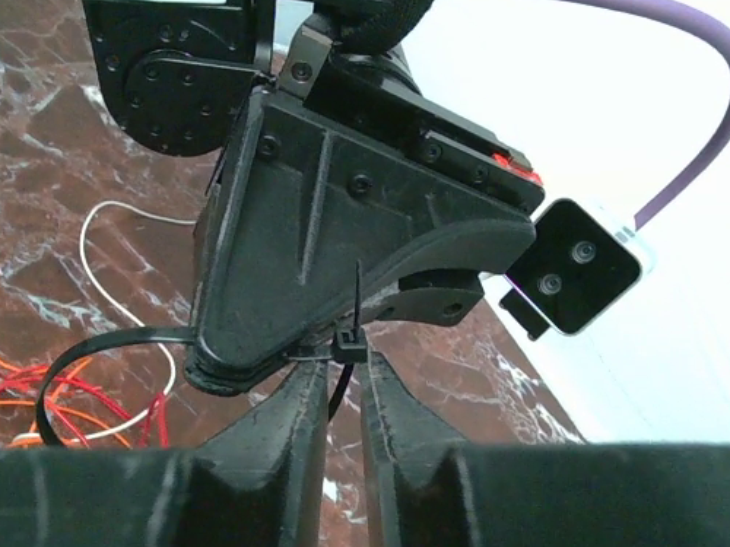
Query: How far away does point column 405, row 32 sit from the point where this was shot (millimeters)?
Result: 219 millimeters
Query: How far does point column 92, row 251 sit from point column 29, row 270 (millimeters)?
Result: 47 millimeters
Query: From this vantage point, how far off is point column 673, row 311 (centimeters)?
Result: 60.4 centimeters
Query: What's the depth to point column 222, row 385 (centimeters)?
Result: 12.1 centimeters
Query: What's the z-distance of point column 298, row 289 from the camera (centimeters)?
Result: 13.9 centimeters
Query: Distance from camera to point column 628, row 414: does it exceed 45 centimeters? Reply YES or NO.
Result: YES
